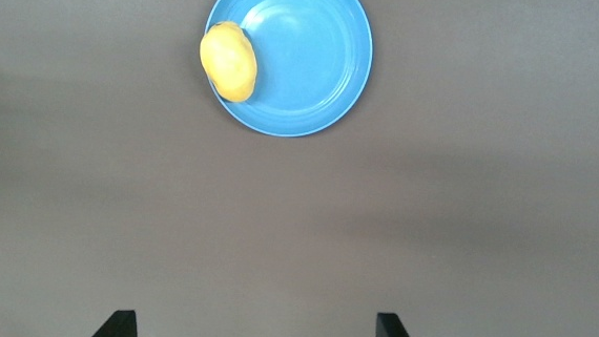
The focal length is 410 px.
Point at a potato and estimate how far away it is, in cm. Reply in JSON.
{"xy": [229, 62], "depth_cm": 44.3}
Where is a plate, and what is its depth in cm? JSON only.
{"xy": [306, 58], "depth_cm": 50.1}
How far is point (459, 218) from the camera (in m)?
0.564
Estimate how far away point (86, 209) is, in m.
0.571
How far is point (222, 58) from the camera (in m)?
0.441
